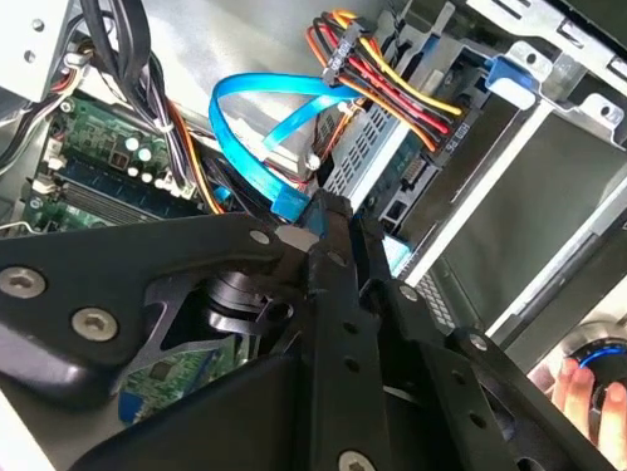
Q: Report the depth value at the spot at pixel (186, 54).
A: 30.9 centimeters.
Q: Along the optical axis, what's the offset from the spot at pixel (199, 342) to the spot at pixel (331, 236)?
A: 2.8 centimeters.
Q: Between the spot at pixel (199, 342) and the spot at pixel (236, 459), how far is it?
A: 4.2 centimeters.
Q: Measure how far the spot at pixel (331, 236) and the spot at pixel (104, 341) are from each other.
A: 7.2 centimeters.
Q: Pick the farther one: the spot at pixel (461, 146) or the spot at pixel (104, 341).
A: The spot at pixel (461, 146).
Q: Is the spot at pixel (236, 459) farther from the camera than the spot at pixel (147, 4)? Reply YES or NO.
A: NO.
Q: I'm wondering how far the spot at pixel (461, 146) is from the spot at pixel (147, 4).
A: 21.2 centimeters.
